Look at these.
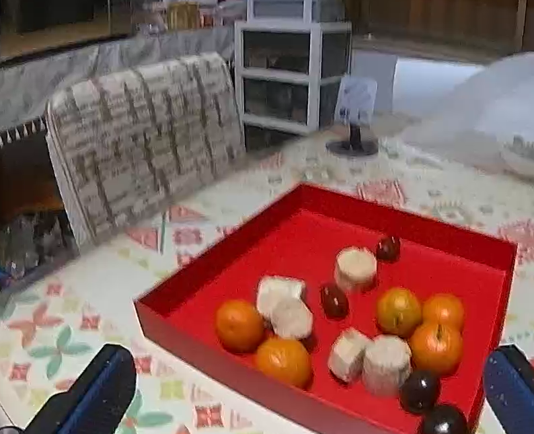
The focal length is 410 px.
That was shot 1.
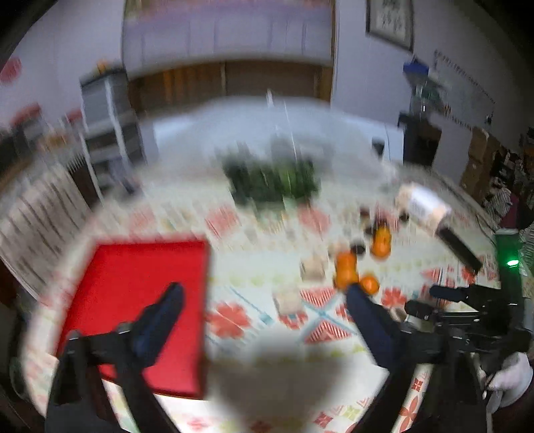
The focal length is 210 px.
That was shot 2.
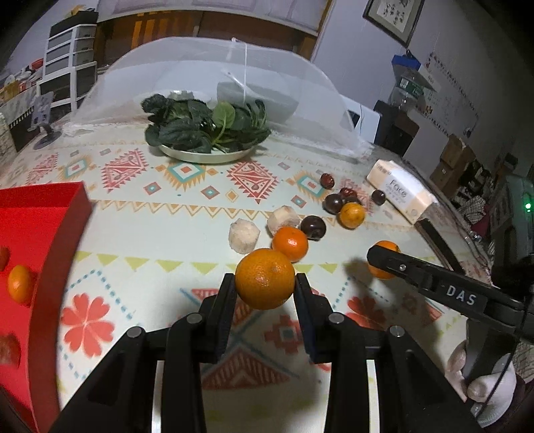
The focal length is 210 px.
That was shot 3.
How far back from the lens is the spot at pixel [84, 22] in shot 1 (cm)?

112.6

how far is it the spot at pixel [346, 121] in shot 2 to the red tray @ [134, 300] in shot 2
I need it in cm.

64.1

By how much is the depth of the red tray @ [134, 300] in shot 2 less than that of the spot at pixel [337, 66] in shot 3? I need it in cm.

80.2

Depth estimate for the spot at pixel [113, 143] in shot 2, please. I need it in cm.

104.2

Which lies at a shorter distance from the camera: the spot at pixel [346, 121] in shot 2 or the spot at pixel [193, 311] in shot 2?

spot at pixel [193, 311] in shot 2

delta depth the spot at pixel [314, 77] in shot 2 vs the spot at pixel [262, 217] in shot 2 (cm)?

82.0

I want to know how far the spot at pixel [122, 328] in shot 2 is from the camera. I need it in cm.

6.4

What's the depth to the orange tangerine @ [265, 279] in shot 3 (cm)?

10.2

